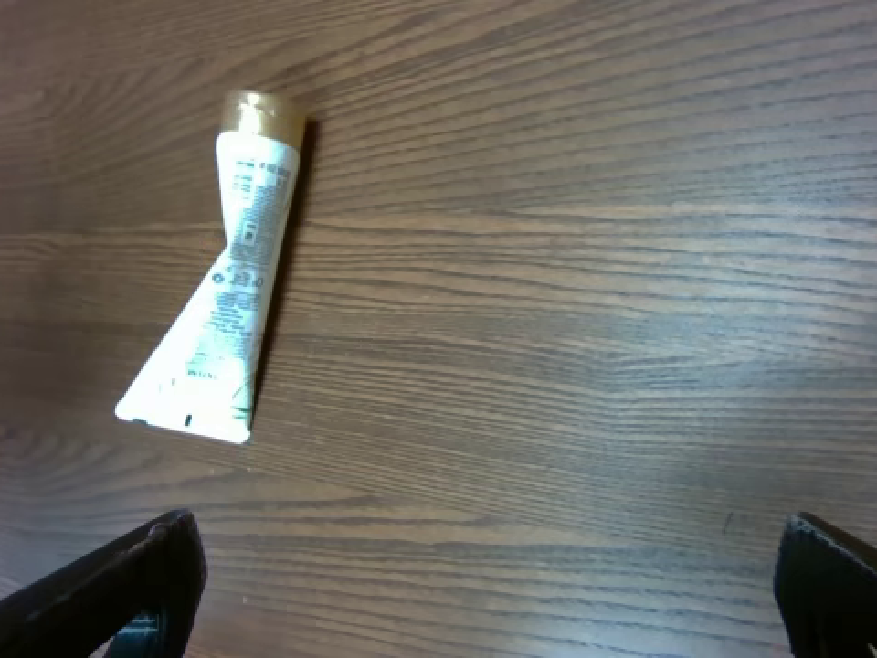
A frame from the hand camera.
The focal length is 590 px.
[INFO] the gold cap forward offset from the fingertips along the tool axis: 284 mm.
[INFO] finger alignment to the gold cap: Left: 132 mm, up: 42 mm.
